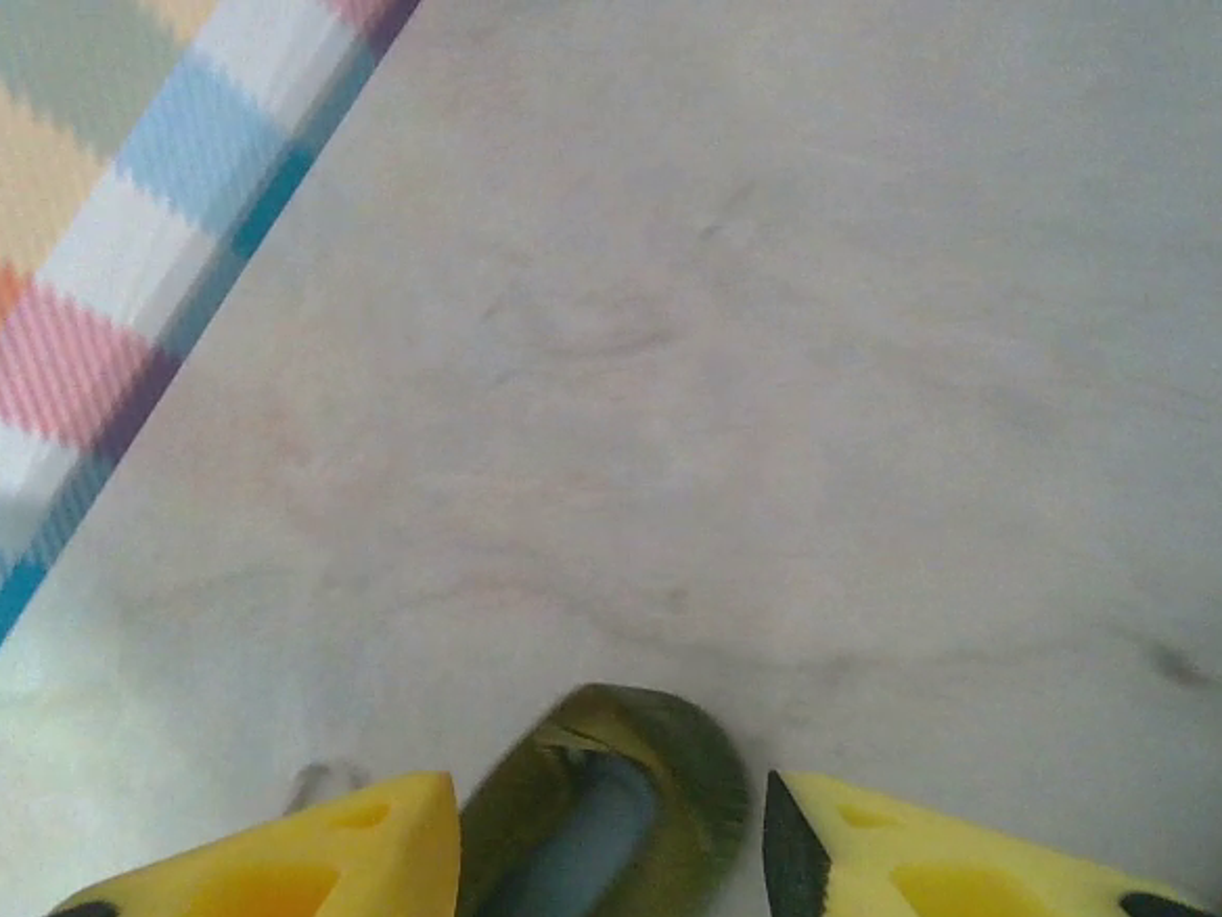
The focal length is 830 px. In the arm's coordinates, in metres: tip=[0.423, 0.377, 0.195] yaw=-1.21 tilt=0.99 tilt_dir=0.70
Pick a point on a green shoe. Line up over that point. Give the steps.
Green shoe: pixel (601, 836)
Where the gripper would land: (888, 862)
Offset right in the picture ≈ -0.080 m
Offset up in the picture ≈ 0.009 m
Picture right, in the arm's axes = (cos(yaw), sin(yaw)) = (cos(-1.21), sin(-1.21)) = (0.353, -0.936)
Picture up, in the arm's axes = (-sin(yaw), cos(yaw)) = (0.936, 0.353)
Move = offset right × picture right + offset up × picture up = -0.080 × (0.353, -0.936) + 0.009 × (0.936, 0.353) = (-0.020, 0.078) m
Target = tip + move = (0.423, 0.377) + (-0.020, 0.078) = (0.403, 0.455) m
Distance to move = √((-0.020)² + 0.078²) = 0.081 m
Lined up to begin with (within 0.02 m)? 0.081 ≥ 0.02, so no
